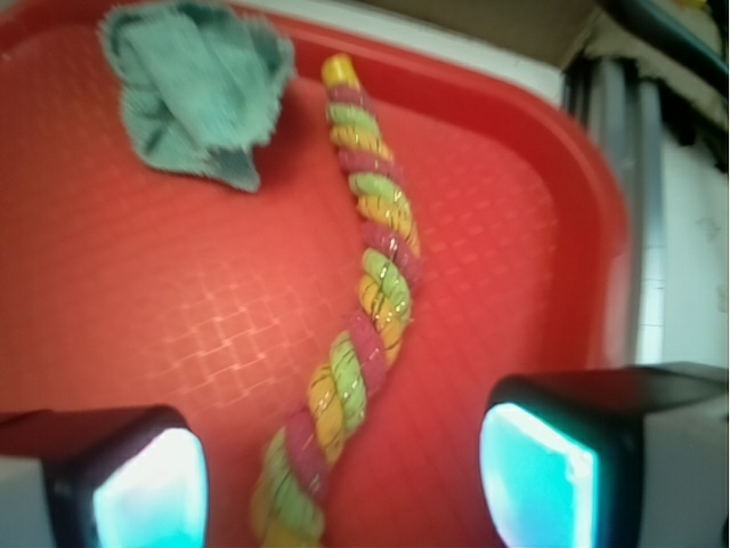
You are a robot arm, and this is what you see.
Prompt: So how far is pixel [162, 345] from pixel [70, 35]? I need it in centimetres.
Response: Roughly 16.0 cm.

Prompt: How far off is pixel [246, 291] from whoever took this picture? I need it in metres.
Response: It's 0.122 m away.

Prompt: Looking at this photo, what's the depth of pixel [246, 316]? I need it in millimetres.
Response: Roughly 120 mm from the viewpoint.

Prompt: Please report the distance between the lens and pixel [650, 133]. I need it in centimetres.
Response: Close to 14.9 cm.

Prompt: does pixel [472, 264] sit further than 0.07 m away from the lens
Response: Yes.

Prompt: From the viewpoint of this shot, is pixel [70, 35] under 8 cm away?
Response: No.

